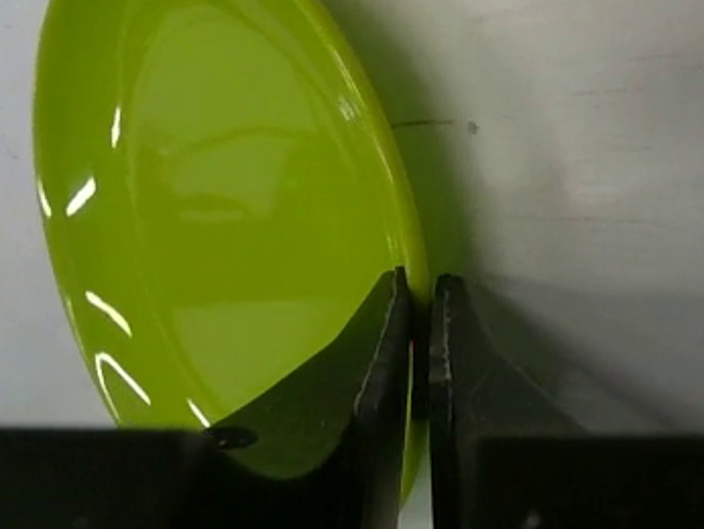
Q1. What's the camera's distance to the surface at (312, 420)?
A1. About 0.083 m

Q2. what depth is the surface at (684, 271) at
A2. About 0.114 m

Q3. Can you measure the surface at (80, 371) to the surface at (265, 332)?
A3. About 0.130 m

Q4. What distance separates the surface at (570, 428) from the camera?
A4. About 0.079 m

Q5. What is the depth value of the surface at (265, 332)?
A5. About 0.194 m

